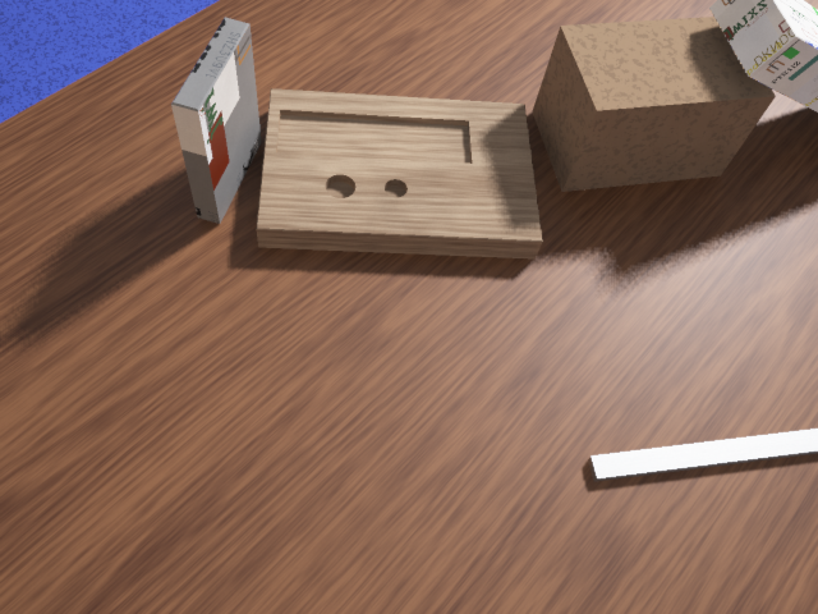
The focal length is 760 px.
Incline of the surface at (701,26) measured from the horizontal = 0°
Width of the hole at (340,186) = 1.6 centimeters
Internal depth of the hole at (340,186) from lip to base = 0.6 centimeters
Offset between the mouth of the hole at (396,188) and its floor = 0.5 centimeters
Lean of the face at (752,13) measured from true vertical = 28°
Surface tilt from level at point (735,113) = 90°
